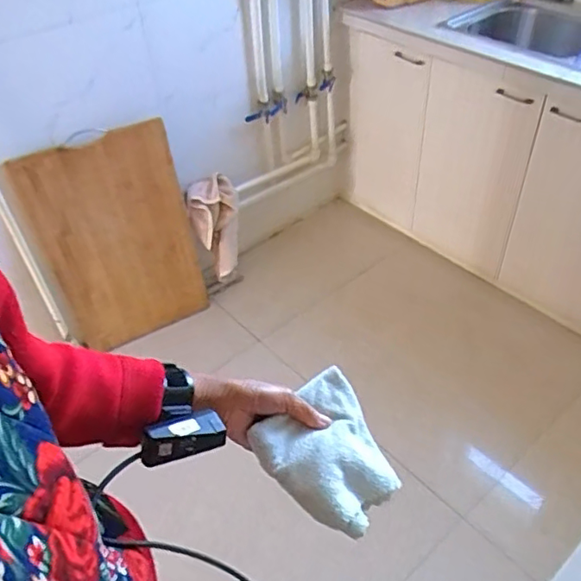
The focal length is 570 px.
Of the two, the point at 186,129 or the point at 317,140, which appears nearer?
the point at 186,129

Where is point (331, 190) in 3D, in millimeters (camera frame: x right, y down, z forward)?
(155, -381, 2174)

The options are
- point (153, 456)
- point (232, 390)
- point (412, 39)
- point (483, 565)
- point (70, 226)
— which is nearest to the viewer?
point (153, 456)

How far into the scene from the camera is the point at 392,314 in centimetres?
183.0

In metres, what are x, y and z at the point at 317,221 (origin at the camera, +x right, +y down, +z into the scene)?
(0.101, -0.259, 2.145)

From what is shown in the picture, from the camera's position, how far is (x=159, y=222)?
1.622m

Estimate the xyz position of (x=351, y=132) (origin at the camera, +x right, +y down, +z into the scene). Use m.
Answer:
(0.224, -0.577, 2.088)

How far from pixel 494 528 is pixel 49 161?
4.557ft

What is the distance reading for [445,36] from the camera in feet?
5.200

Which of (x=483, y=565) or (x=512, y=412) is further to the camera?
(x=512, y=412)

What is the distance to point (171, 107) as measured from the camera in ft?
5.382

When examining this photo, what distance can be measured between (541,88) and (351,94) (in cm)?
74.4

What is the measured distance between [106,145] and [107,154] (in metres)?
0.024

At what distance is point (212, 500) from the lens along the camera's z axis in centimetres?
141.4

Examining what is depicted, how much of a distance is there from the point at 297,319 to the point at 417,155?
687mm

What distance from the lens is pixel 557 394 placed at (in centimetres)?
156.3

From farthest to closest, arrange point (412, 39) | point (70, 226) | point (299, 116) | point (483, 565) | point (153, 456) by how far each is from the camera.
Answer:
point (299, 116) > point (412, 39) > point (70, 226) > point (483, 565) > point (153, 456)

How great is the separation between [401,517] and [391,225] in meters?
1.084

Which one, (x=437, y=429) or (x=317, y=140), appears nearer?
(x=437, y=429)

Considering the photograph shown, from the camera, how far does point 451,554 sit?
1310mm

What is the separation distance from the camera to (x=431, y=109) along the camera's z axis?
176.4 cm

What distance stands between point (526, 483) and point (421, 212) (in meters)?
0.971

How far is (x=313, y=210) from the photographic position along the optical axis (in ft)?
7.149
